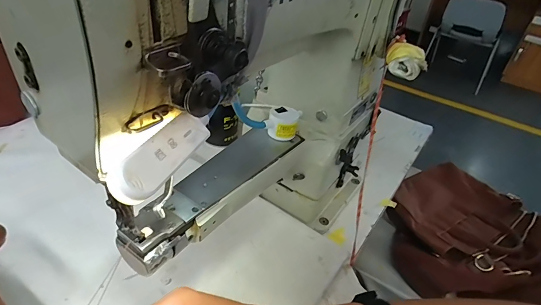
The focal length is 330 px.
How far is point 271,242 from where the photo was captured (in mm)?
450

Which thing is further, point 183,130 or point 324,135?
point 324,135

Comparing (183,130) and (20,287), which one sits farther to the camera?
(20,287)

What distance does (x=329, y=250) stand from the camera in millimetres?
456

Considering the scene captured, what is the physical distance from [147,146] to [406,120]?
2.434 ft

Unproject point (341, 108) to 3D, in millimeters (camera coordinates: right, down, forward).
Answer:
(89, -56, 421)

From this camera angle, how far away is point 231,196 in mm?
342

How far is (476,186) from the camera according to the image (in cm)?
83.5

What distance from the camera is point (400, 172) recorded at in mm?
660

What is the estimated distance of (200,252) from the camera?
1.420 ft

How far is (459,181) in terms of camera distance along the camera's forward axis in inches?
32.61

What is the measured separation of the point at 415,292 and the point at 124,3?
73.0 cm

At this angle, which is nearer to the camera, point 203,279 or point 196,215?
point 196,215

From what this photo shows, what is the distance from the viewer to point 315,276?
1.398 ft

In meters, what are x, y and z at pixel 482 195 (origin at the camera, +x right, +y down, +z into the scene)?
(0.515, 0.104, 0.813)

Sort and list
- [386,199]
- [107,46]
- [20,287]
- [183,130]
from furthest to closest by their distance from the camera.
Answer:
[386,199] → [20,287] → [183,130] → [107,46]

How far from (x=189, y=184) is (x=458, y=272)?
0.540m

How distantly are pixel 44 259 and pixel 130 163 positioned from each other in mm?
333

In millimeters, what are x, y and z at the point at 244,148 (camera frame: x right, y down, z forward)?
(-31, -5, 404)

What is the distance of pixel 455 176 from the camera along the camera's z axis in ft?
2.736

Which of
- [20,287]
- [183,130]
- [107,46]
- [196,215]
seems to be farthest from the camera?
[20,287]

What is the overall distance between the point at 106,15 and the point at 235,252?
353 mm

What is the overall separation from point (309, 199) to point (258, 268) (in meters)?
0.121
